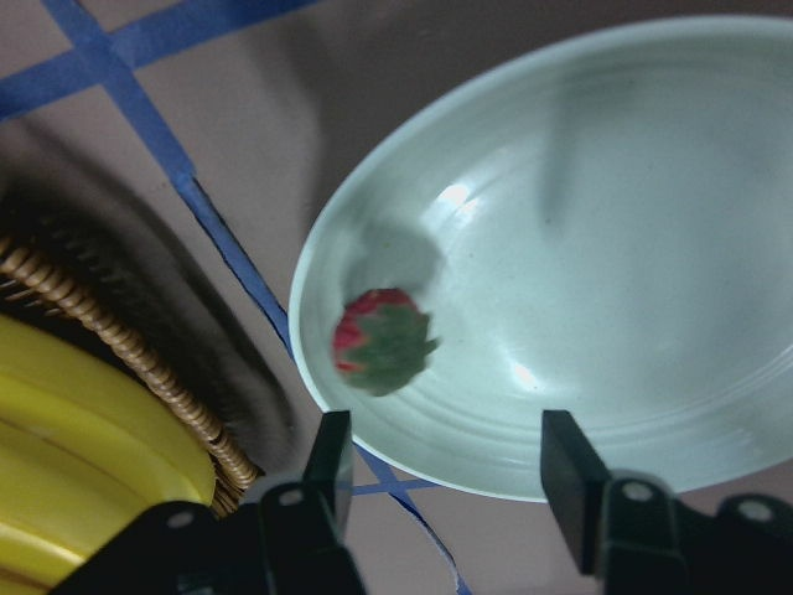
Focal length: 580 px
<question>Does the strawberry fit in 3 inches of space side to side?</question>
<answer>Yes</answer>
<question>What depth would a depth sensor at the camera report for the strawberry? Use a full sentence.</question>
<answer>From the viewpoint of this photo, the strawberry is 7.3 inches away.</answer>
<question>The plate is how far from the camera? Use a full sentence.</question>
<answer>In this image, the depth of the plate is roughly 6.4 inches.</answer>
